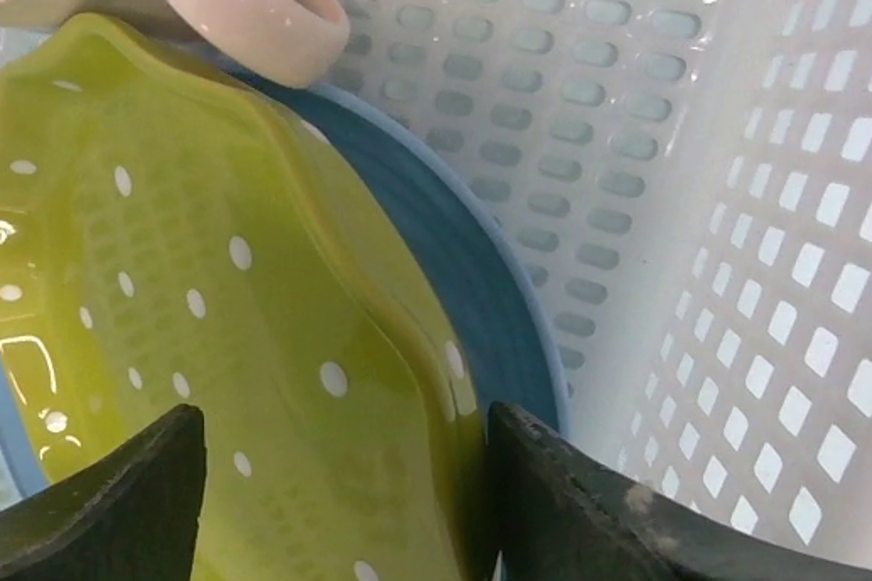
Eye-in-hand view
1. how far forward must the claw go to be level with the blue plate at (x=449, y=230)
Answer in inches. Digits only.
1.8
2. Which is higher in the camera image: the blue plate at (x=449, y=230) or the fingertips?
the blue plate at (x=449, y=230)
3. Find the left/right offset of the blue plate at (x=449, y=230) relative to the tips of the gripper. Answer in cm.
2.4 right
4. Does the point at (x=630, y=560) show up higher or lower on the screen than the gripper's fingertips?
lower
